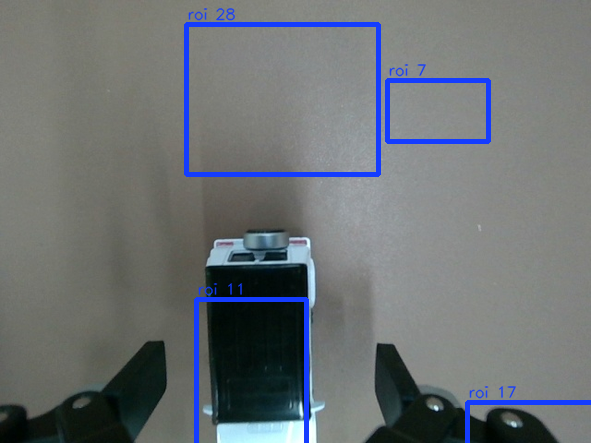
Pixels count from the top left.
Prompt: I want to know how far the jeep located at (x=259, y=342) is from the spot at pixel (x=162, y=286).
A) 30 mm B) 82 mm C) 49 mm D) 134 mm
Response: B) 82 mm

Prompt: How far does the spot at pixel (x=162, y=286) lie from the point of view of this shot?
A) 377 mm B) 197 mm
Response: B) 197 mm

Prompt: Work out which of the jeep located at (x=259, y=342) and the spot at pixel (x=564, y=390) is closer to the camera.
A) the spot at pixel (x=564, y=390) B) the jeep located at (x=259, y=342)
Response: B) the jeep located at (x=259, y=342)

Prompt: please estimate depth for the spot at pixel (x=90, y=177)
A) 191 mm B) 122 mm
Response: A) 191 mm

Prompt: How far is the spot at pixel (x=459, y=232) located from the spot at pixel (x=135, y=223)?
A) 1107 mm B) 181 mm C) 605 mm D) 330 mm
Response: B) 181 mm

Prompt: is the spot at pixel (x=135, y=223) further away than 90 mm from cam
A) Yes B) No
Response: A) Yes

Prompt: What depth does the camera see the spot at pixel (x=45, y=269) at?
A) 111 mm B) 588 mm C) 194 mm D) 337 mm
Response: C) 194 mm

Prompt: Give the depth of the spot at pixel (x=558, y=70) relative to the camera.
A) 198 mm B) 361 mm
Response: A) 198 mm

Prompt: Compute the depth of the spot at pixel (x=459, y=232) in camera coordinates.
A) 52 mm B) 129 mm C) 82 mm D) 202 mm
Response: D) 202 mm

